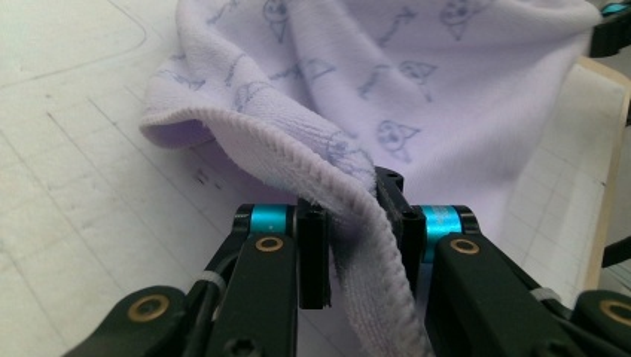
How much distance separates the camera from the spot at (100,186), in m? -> 0.139
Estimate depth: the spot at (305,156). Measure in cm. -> 8.4
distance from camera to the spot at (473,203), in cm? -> 16.1
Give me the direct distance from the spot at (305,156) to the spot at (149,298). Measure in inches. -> 1.8
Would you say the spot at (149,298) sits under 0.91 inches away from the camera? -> No.
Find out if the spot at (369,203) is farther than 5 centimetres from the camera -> Yes.
